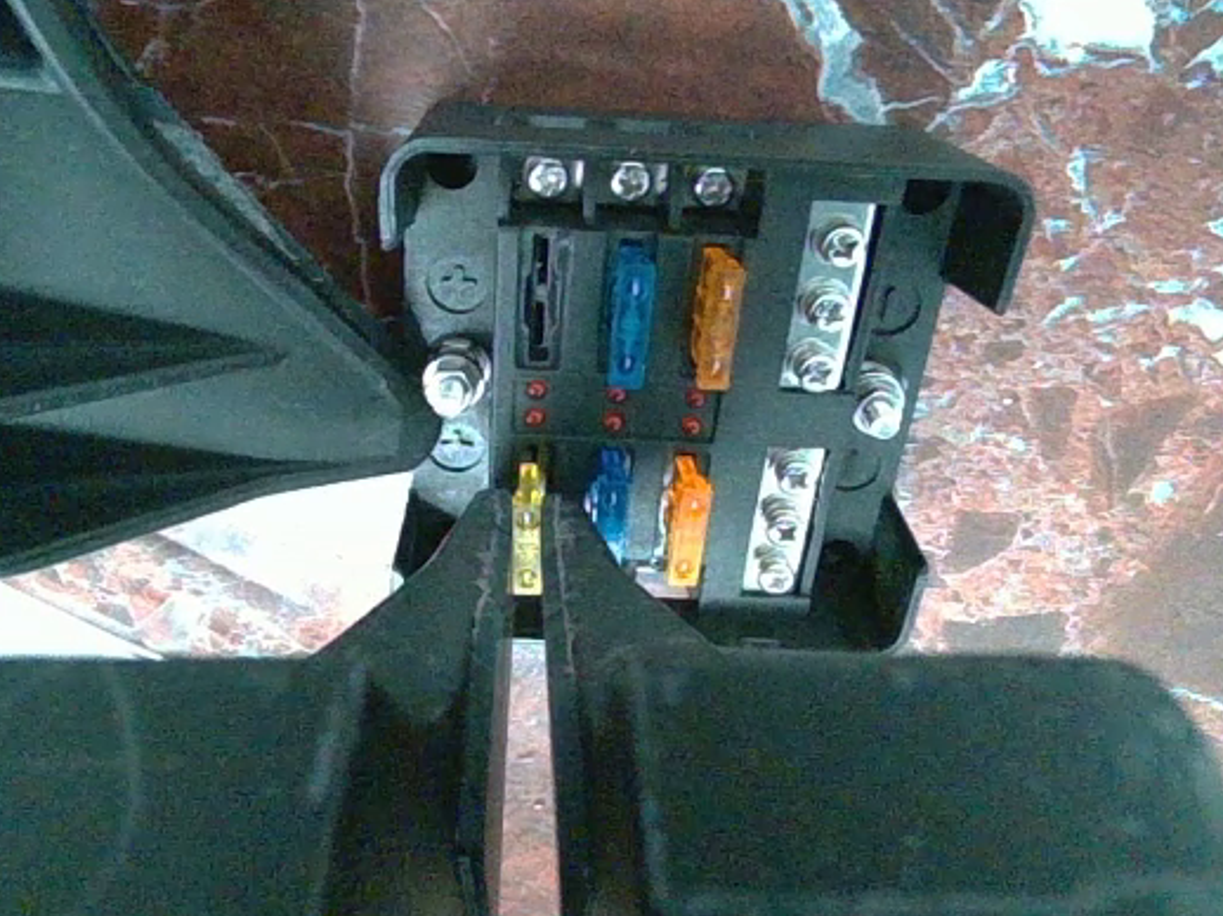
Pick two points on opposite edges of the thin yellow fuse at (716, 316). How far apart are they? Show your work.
Actual size ≈ 2.1 cm
Endpoints: (706, 390), (725, 250)
Apparent size = sqrt((725 - 706)^2 + (390 - 250)^2) = 141 px
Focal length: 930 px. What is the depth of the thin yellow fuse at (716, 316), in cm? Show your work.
Depth = focal length * actual size / apparent size = 930 * 2.1 / 141 = 13.9 cm
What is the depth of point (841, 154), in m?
0.13
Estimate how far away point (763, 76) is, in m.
0.14
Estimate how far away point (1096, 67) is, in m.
0.14
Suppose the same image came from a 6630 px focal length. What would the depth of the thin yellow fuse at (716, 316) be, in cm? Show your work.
Depth = focal length * actual size / apparent size = 6630 * 2.1 / 141 = 98.7 cm
